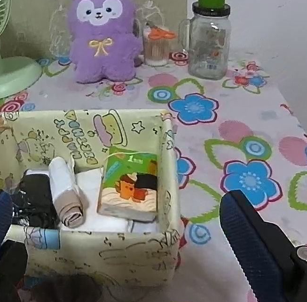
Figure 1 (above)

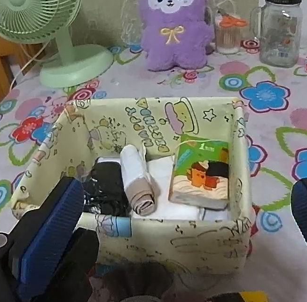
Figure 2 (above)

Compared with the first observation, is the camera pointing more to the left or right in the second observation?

Left.

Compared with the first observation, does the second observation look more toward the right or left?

Left.

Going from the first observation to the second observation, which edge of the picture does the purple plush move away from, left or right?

Left.

